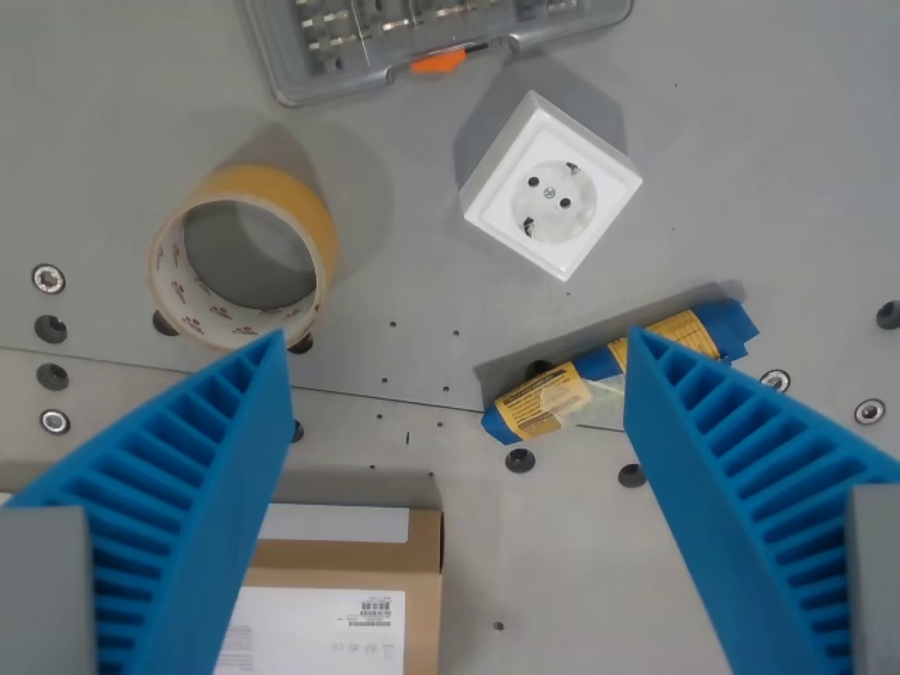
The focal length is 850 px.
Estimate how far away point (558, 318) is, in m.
0.475
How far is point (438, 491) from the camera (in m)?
0.526
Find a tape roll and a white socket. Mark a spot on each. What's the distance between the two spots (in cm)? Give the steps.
Tape roll: at (198, 312), depth ≈ 43.7 cm
White socket: at (549, 186), depth ≈ 40.8 cm
Gap in the image plane ≈ 18.6 cm
Depth gap = 43.7 − 40.8 = 2.9 cm
Distance = √(gap in the image plane² + depth gap²) = √(18.6² + 2.9²) = 18.8 cm
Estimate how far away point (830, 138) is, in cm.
43.1
